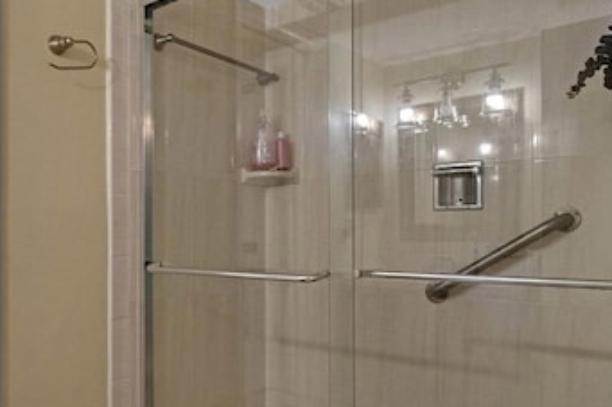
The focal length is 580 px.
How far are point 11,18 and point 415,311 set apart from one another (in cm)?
154

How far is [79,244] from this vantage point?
173 cm

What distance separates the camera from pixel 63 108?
1714 mm

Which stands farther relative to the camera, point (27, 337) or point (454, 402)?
point (454, 402)

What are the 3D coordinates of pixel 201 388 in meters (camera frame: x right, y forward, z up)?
(-0.37, 1.97, -0.65)

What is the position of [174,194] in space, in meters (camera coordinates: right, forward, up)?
(-0.46, 1.98, 0.03)

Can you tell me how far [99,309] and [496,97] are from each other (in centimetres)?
139

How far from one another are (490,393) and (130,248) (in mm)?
1243

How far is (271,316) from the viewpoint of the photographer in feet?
6.56

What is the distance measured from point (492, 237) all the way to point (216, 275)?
87 cm

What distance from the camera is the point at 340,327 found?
6.09 feet

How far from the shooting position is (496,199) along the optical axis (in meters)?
1.87

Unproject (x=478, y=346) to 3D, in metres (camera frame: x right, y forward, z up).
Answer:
(0.53, 1.90, -0.46)

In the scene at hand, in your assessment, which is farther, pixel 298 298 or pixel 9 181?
pixel 298 298

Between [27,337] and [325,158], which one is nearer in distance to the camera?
[27,337]

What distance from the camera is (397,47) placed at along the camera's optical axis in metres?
2.04

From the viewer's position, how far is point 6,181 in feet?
5.05

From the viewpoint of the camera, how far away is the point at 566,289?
5.81 feet

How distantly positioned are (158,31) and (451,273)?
1.26m

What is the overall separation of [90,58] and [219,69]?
0.44m

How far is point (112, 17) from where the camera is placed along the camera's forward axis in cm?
188
